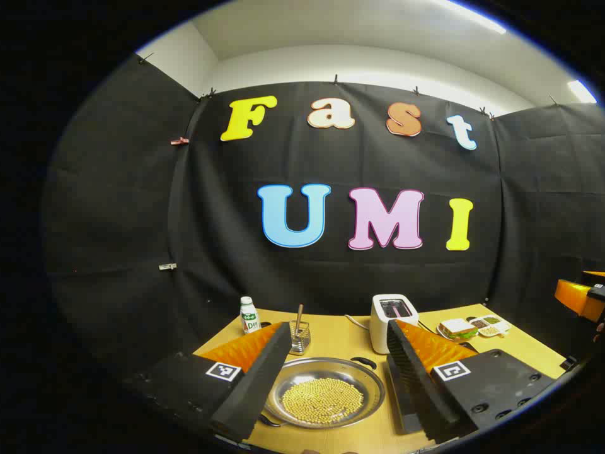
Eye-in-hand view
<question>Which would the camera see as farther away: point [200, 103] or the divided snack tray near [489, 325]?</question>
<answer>point [200, 103]</answer>
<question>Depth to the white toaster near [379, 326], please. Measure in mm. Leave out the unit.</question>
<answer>499</answer>
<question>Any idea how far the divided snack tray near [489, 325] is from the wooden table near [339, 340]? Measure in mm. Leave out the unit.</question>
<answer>586</answer>
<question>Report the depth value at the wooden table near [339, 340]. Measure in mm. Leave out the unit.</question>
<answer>612</answer>
